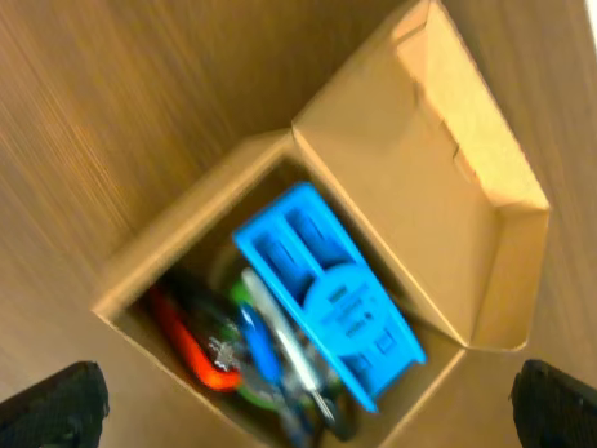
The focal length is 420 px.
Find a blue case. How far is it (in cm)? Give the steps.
Position in the image: (295, 244)
Endpoints: (300, 325), (372, 271)
Size in the image = sqrt((372 - 300)^2 + (325 - 271)^2) = 90 px
Physical size ≈ 5.3 cm
Depth = focal length * physical size / size in the image = 420 * 5.3 / 90 = 24.7 cm
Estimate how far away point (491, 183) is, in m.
0.343
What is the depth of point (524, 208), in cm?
34.6
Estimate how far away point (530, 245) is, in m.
0.327
